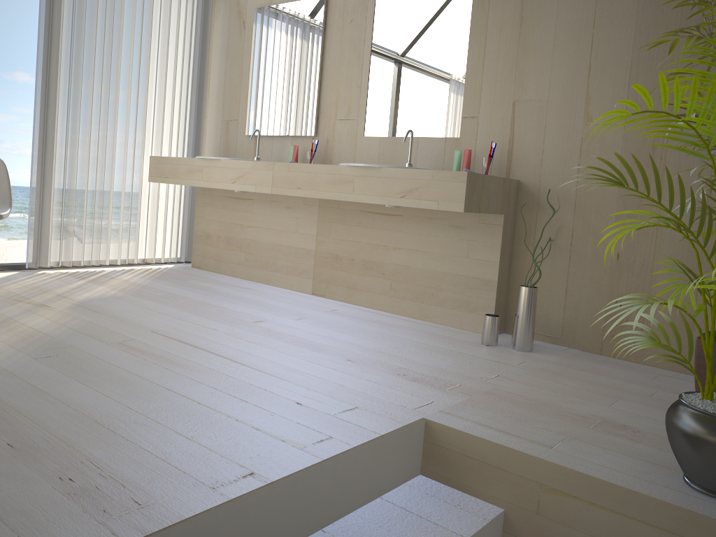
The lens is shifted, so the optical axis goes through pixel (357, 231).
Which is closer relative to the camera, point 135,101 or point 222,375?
point 222,375

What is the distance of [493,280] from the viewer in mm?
3017

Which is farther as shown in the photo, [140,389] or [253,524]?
[140,389]

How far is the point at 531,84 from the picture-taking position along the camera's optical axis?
304cm

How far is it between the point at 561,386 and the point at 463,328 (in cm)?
88

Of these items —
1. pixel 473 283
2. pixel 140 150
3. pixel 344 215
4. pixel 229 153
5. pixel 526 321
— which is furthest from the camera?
pixel 229 153

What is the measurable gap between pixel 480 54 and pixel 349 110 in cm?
89

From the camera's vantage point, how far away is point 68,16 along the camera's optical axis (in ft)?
12.2

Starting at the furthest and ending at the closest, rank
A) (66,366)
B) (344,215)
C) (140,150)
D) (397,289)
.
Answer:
(140,150), (344,215), (397,289), (66,366)

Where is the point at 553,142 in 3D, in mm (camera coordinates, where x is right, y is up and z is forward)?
(938, 424, 2972)

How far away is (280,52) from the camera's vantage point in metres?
4.11

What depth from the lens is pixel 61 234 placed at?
12.5ft

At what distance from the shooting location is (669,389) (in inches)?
92.5

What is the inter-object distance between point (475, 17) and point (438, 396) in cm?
208

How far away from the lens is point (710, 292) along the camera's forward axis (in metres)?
2.55

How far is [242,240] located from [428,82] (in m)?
1.65

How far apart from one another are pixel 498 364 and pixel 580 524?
3.24 ft

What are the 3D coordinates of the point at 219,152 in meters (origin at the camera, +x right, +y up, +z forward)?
(-1.01, 0.58, 4.53)

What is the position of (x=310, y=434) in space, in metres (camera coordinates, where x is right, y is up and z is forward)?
(-0.12, -0.54, 1.63)

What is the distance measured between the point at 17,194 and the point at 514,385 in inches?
513

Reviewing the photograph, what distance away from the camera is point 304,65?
3970mm

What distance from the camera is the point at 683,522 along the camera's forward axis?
1.39m

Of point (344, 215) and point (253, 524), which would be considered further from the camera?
point (344, 215)
